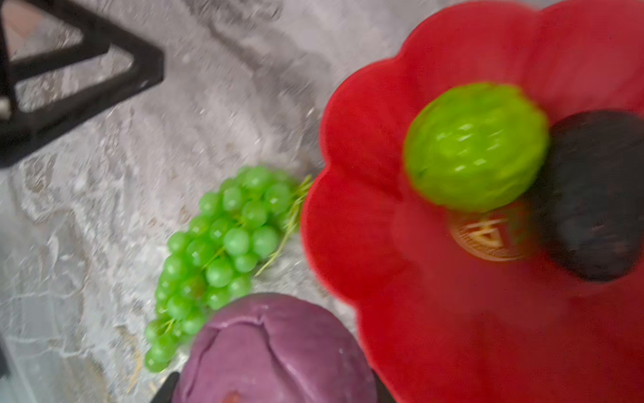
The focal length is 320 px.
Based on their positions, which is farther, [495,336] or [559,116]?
[559,116]

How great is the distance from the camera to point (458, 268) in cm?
24.0

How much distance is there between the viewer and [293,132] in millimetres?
289

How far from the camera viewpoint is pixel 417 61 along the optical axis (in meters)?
0.244

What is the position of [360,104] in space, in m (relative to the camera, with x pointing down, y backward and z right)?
(-0.066, -0.242, 0.025)

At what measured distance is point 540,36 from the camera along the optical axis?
23.9cm

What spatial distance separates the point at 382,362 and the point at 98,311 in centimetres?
25.1

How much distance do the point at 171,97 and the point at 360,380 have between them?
33.0cm

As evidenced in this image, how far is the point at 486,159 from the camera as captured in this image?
19.7 cm

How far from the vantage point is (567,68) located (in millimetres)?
243

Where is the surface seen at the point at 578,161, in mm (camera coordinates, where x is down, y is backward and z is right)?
(-20, -200, 133)

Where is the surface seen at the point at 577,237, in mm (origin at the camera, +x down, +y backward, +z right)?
(18, -198, 132)

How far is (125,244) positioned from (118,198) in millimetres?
48

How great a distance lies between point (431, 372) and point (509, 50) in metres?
0.204

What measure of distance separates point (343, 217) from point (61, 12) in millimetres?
181

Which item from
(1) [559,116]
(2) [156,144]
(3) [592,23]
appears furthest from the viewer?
(2) [156,144]

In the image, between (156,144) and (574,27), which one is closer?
(574,27)

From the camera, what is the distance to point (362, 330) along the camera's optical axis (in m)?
0.189

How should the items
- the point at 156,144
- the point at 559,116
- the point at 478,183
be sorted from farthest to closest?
the point at 156,144 → the point at 559,116 → the point at 478,183

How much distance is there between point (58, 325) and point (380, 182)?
0.318 meters

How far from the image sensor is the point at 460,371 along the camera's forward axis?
19.9cm

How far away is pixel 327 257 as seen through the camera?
210mm
